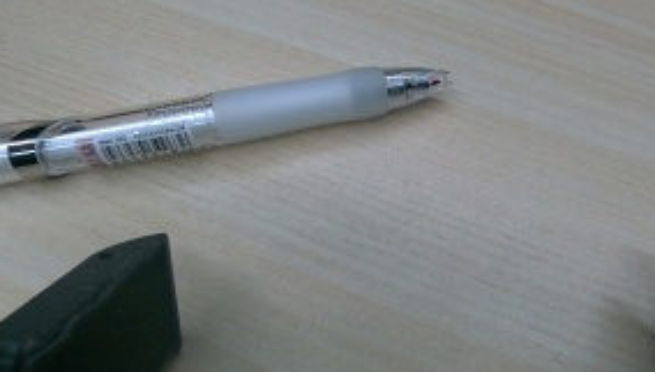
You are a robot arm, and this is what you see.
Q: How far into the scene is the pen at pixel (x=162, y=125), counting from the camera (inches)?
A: 4.6 inches.
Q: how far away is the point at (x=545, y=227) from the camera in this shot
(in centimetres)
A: 10.7 centimetres.
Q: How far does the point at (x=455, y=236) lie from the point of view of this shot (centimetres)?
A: 10.8 centimetres.
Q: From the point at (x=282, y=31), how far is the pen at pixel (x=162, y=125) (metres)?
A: 0.046 metres.
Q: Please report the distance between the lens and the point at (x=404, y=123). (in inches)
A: 4.9 inches.
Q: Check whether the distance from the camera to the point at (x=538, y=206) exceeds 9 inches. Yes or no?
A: No.
